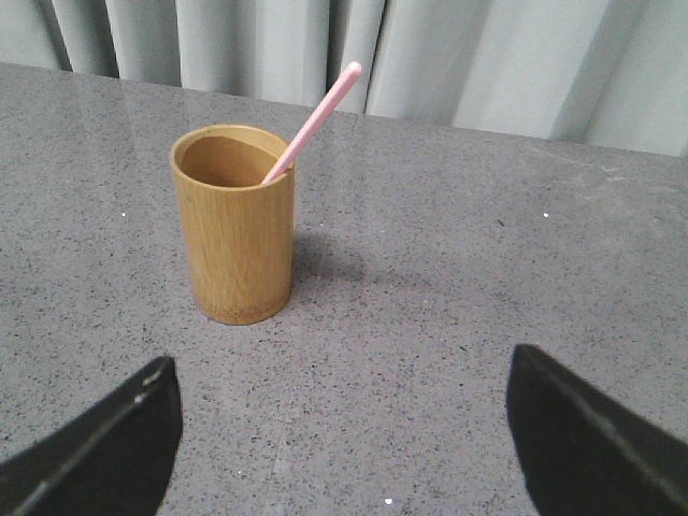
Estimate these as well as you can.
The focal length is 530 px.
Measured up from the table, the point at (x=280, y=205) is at 11.0 centimeters.
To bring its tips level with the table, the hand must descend 22.1 centimeters.
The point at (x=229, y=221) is 10.6 centimeters above the table.
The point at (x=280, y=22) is 9.6 centimeters above the table.
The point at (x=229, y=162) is 10.3 centimeters above the table.
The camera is 32.2 centimeters above the table.
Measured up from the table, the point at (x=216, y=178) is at 9.1 centimeters.
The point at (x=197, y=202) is 11.5 centimeters above the table.
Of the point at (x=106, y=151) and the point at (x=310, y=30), the point at (x=310, y=30) is higher.
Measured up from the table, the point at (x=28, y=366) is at 0.0 centimeters.
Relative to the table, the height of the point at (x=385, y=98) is 2.3 centimeters.
